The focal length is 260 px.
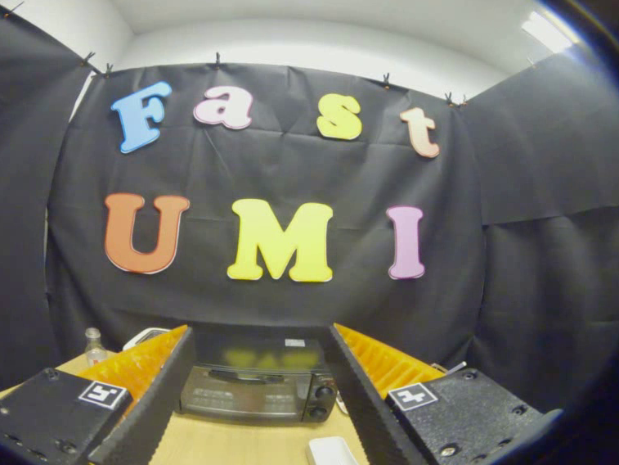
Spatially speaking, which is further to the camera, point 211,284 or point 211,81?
point 211,81

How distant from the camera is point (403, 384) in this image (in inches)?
3.31

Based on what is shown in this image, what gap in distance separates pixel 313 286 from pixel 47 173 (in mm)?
1094

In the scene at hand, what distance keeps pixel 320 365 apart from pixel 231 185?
69.0 cm

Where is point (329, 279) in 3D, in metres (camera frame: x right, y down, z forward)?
(0.071, 0.178, 0.864)

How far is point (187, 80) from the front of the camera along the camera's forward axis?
0.851 m

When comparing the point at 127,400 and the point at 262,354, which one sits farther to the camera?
the point at 262,354

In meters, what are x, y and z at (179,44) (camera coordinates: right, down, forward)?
(-0.628, -1.156, 0.905)

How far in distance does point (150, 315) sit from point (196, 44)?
1468 millimetres

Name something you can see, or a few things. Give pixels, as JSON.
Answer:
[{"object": "dark toaster oven", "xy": [259, 387]}, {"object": "pale wooden tabletop", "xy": [242, 452]}, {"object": "small clear bottle", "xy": [94, 345]}, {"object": "small white rectangular dish", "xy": [332, 460]}]

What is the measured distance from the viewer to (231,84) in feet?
2.963

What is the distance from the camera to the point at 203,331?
29.10 inches

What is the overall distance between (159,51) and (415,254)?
164.5 centimetres

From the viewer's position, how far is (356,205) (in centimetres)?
93.8

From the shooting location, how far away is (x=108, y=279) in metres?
0.683

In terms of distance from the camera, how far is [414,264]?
921 millimetres

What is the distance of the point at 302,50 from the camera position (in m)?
1.037

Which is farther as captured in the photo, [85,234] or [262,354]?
[85,234]
